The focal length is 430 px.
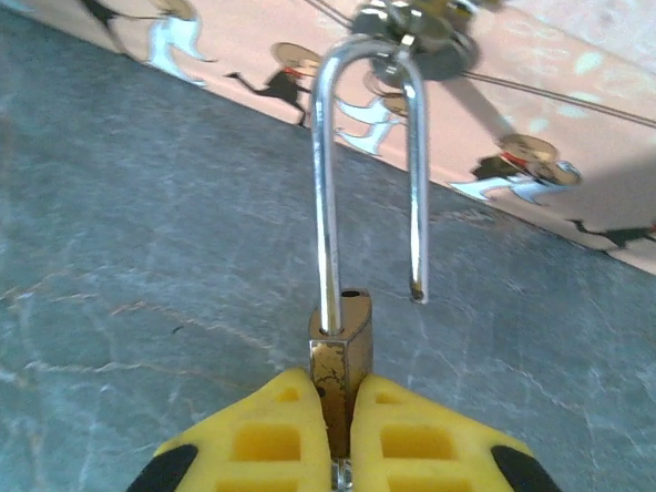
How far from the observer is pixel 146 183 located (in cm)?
12.2

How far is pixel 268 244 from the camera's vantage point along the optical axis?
12.3cm

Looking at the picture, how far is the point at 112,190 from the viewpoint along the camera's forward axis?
120mm

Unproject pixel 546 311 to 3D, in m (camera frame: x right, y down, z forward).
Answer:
(0.068, 0.020, 0.132)

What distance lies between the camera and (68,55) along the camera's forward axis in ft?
0.412

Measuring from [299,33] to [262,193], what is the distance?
0.048 metres

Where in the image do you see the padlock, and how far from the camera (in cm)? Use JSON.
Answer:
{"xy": [340, 345], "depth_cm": 8.1}

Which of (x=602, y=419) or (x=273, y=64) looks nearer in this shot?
(x=273, y=64)

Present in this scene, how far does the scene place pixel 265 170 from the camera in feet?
0.419

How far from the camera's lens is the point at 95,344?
0.111 m

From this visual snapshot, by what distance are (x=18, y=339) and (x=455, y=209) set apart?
0.124m

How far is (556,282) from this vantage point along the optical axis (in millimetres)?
135

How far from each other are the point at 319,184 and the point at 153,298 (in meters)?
0.065

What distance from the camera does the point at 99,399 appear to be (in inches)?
4.28

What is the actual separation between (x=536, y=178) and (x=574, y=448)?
0.263ft

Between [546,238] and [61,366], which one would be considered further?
[546,238]

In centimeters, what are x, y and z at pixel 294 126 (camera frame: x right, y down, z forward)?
(-1.0, -3.6, 13.2)
